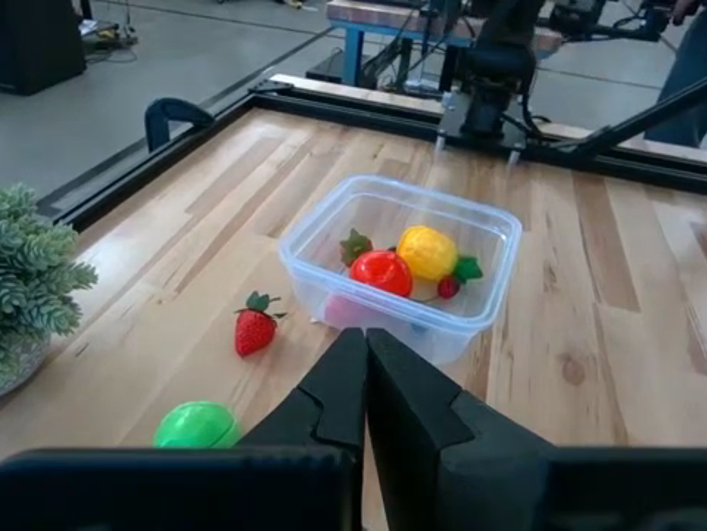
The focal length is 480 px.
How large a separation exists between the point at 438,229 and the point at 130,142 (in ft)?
8.246

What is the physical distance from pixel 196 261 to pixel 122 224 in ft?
0.342

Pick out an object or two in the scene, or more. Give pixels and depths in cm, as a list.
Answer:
- red toy strawberry (254, 325): 35.8 cm
- container (402, 276): 39.4 cm

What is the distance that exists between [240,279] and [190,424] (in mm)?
186

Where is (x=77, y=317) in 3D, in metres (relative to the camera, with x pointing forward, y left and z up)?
(0.280, 0.168, -0.032)

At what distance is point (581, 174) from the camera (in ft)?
2.285

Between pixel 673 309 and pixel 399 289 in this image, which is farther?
pixel 673 309

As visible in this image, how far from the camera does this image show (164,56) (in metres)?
3.768

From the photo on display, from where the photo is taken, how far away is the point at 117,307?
39.2 centimetres

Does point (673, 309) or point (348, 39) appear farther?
point (348, 39)

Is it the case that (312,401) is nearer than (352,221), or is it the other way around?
(312,401)

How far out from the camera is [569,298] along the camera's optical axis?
0.466 metres

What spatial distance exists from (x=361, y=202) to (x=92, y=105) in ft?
10.002

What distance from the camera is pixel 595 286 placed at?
48.6 cm

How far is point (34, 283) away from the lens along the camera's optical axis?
10.37 inches

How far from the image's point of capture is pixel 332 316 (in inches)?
14.88

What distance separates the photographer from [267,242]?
486mm

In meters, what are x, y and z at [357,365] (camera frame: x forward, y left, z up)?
(0.084, -0.001, -0.018)
